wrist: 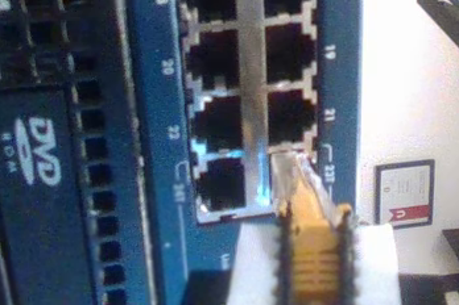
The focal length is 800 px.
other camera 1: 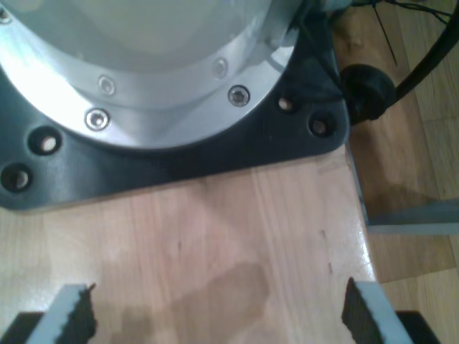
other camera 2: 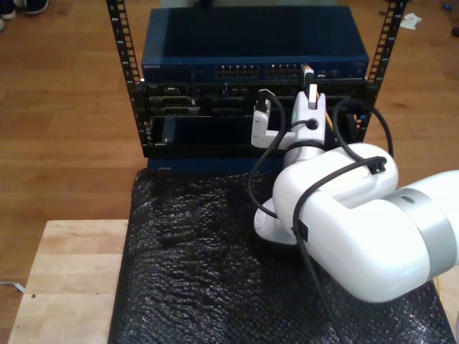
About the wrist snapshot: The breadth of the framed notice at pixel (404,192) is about 0.9 ft.
